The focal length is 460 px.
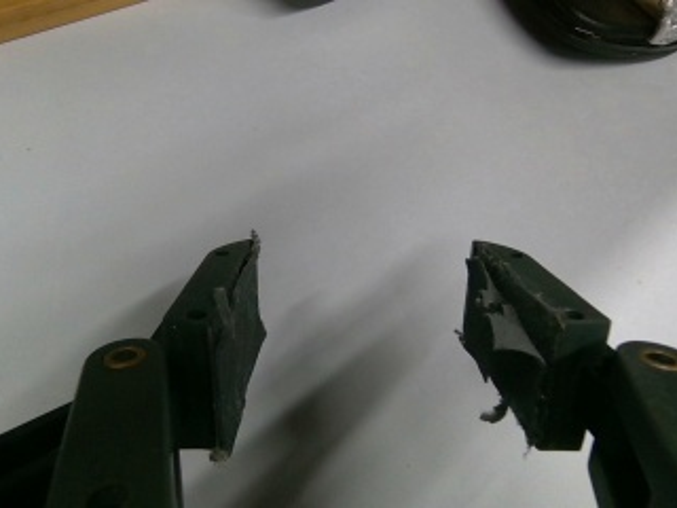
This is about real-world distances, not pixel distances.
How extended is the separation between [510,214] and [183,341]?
124 mm

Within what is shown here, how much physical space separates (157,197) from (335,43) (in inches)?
3.69

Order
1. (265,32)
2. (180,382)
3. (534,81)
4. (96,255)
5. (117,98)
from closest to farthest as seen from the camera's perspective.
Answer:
(180,382) → (96,255) → (117,98) → (265,32) → (534,81)

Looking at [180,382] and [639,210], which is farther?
[639,210]

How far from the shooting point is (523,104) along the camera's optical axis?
0.185m

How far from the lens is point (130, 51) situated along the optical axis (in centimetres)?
15.5

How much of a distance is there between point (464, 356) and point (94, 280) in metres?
0.104

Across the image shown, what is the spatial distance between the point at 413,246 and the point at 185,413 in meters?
0.091

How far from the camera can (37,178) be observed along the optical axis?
12.8 centimetres

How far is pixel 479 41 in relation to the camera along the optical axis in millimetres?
196

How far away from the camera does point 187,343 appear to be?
0.072 metres

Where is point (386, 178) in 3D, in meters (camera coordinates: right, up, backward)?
(0.016, 0.025, -0.154)

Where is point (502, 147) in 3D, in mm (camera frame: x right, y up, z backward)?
(61, 40, -172)

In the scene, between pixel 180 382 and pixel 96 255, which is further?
pixel 96 255

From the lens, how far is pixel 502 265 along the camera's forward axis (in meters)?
0.089

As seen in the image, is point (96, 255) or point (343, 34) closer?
point (96, 255)

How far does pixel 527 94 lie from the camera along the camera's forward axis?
18.8 centimetres

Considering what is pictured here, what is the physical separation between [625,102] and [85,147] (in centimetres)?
21.2

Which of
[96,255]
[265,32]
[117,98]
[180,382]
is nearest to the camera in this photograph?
[180,382]

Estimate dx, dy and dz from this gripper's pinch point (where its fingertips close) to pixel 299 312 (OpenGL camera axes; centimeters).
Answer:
(-1.7, -0.9, -1.4)

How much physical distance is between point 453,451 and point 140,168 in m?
0.120

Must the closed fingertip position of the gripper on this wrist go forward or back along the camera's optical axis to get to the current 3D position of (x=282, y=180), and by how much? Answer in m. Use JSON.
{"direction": "forward", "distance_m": 0.031}

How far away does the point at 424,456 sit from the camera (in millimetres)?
119

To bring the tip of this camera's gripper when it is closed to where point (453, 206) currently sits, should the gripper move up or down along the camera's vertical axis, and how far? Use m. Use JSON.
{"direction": "up", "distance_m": 0.024}

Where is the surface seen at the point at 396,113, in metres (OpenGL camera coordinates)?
(0.021, 0.051, -0.168)

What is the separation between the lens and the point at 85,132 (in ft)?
0.452

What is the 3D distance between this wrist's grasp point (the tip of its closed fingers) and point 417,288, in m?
0.031
